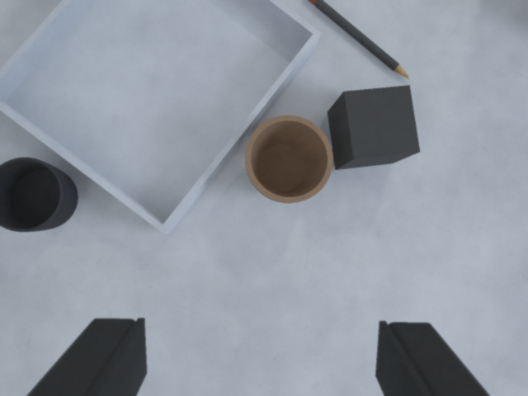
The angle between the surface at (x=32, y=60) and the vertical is 0°.
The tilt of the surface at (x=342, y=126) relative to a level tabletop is 90°.
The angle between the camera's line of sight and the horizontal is 83°.
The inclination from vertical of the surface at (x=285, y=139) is 18°.
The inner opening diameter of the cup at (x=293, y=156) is 2.1 inches.
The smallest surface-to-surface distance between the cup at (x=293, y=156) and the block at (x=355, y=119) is 0.5 inches.
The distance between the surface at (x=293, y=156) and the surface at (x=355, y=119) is 2.3 inches.
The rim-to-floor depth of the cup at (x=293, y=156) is 1.5 inches.
